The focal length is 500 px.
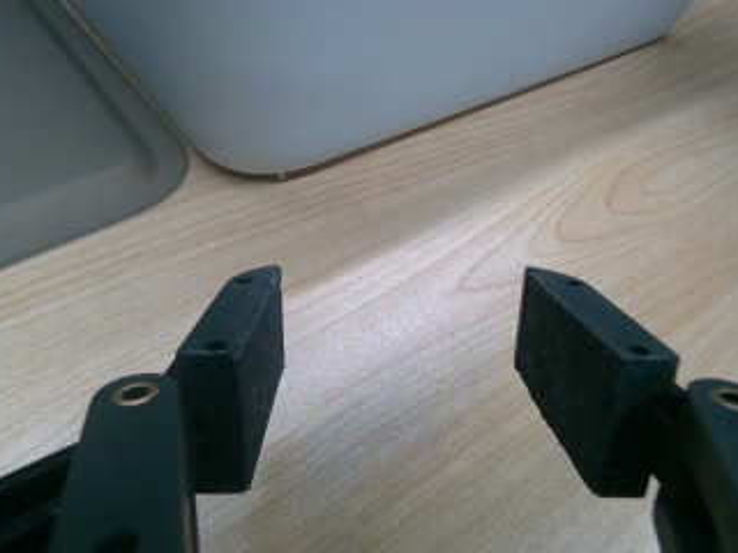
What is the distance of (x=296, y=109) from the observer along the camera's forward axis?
0.15 meters

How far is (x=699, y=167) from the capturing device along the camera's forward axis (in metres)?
0.21

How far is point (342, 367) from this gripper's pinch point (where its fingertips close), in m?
0.03

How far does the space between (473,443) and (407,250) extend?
0.210 ft

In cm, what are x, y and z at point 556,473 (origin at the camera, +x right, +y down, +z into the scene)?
(4.5, 4.7, 12.1)

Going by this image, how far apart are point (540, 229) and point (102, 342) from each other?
0.14 metres

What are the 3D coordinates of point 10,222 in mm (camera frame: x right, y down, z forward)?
(-108, -16, 146)

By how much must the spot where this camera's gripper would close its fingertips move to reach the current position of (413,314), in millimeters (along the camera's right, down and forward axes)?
(7, 3, 32)

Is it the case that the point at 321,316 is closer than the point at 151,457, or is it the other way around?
the point at 151,457

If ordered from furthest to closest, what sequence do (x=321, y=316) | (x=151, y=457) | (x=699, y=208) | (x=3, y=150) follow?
(x=699, y=208), (x=3, y=150), (x=321, y=316), (x=151, y=457)

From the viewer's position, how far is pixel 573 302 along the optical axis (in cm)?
8.3

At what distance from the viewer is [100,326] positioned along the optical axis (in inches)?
5.11

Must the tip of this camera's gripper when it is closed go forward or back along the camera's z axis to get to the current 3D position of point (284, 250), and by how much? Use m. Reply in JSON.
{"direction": "forward", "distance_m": 0.041}

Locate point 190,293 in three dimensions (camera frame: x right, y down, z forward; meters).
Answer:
(-0.051, 0.005, 0.140)

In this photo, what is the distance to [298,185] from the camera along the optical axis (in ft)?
0.57

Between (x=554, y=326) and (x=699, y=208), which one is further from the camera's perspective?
(x=699, y=208)

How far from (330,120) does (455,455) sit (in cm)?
10.9

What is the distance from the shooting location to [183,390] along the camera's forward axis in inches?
2.64

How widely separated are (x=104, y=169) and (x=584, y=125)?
195 millimetres

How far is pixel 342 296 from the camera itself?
147mm

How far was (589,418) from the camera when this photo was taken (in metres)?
0.08

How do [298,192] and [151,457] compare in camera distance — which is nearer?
[151,457]

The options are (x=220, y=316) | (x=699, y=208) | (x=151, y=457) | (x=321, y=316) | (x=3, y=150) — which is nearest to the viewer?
(x=151, y=457)

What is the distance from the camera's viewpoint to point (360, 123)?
175 millimetres

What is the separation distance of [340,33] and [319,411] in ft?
0.34

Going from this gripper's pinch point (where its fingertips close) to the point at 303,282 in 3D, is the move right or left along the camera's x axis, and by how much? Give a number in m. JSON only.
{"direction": "left", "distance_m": 0.025}

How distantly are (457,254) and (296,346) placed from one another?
62 millimetres
